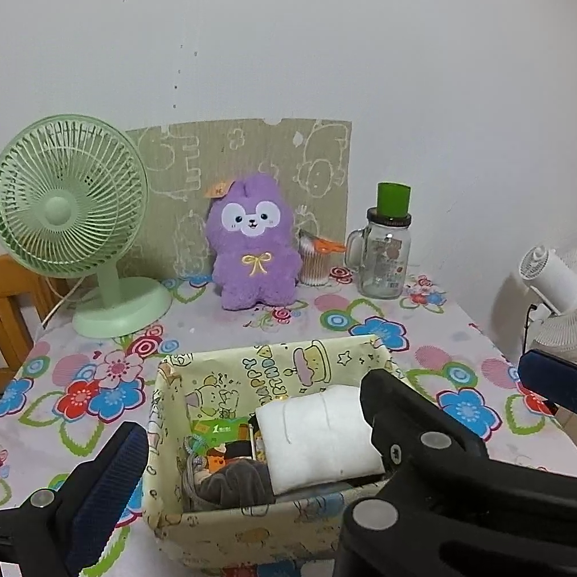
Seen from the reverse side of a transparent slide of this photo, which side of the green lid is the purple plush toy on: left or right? Right
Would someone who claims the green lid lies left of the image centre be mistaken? Yes
